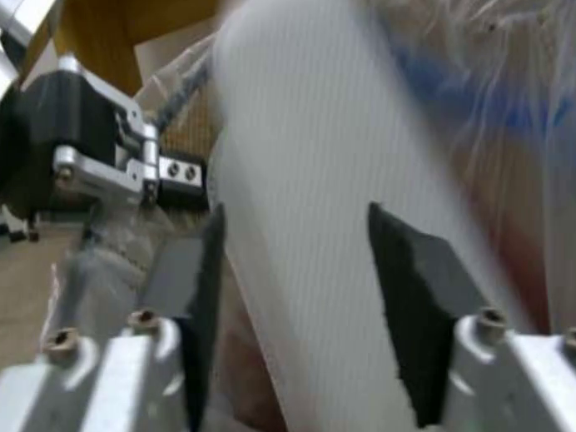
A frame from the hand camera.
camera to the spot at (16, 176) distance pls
about 16.2 centimetres
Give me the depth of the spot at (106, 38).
about 145.4 centimetres
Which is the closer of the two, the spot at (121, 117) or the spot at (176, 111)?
the spot at (121, 117)
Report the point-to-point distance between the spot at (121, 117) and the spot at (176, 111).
about 4.5 centimetres
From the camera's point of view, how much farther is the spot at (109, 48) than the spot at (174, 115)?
about 124.0 centimetres
